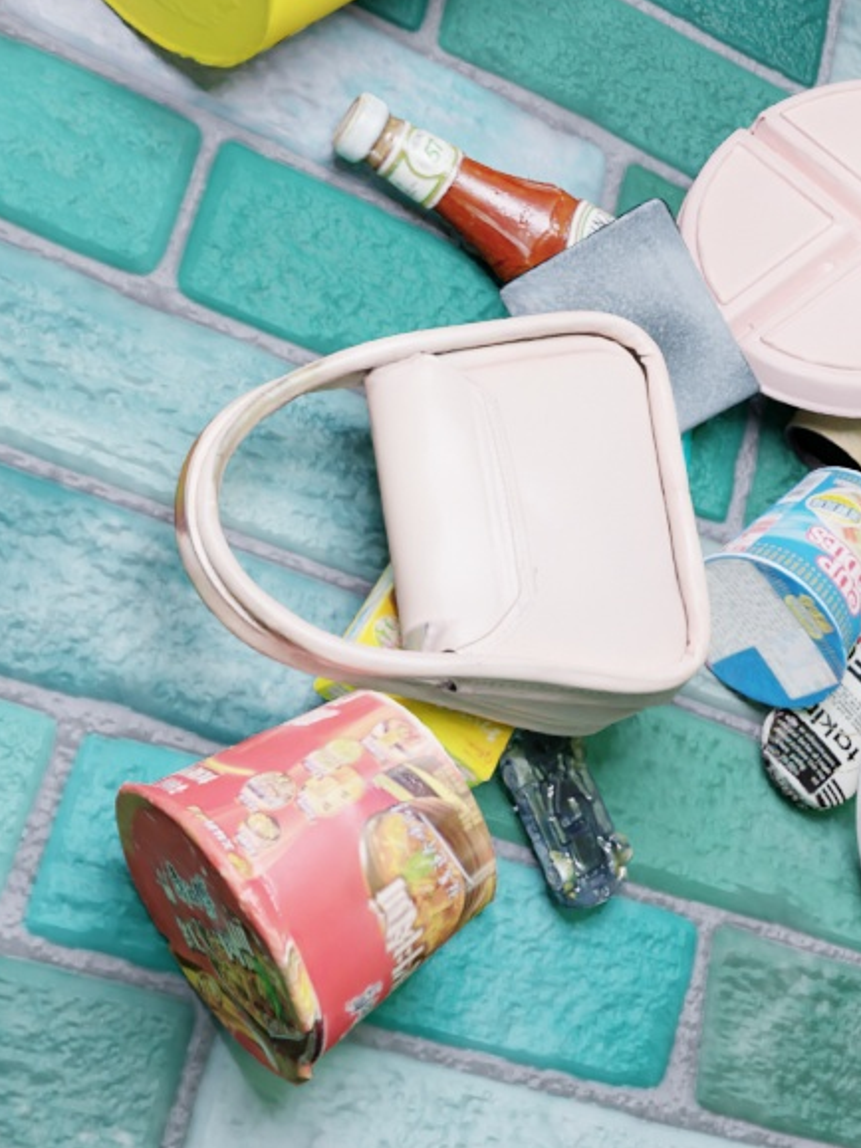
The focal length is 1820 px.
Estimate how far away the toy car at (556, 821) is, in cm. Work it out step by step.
Edge pixels: (524, 730), (600, 906)
Actual size: about 9.3 cm
Size in pixels = sqrt((600 - 524)^2 + (906 - 730)^2) = 192 px
Distance = focal length * actual size / size in pixels = 1820 * 9.3 / 192 = 88.2 cm
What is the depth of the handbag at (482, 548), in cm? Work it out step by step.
Edge pixels: (175, 531), (699, 531)
Actual size: about 23.6 cm
Size in pixels = 699 - 175 = 524 px
Distance = focal length * actual size / size in pixels = 1820 * 23.6 / 524 = 82.0 cm
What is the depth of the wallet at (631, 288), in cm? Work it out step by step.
Edge pixels: (583, 238), (690, 431)
Actual size: about 11.4 cm
Size in pixels = sqrt((690 - 583)^2 + (431 - 238)^2) = 221 px
Distance = focal length * actual size / size in pixels = 1820 * 11.4 / 221 = 93.9 cm
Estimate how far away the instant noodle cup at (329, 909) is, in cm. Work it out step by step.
Edge pixels: (133, 784), (305, 1081)
Actual size: about 14.2 cm
Size in pixels = sqrt((305 - 133)^2 + (1081 - 784)^2) = 343 px
Distance = focal length * actual size / size in pixels = 1820 * 14.2 / 343 = 75.3 cm
